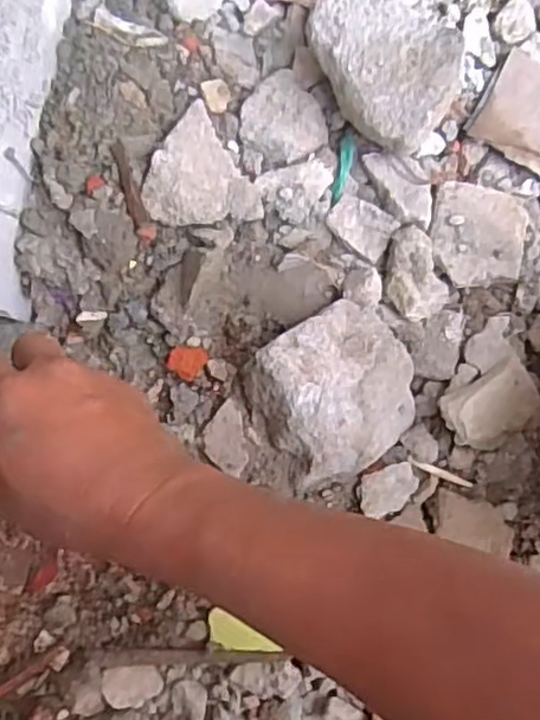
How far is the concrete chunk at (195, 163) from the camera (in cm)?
52.2
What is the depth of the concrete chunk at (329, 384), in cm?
51.6
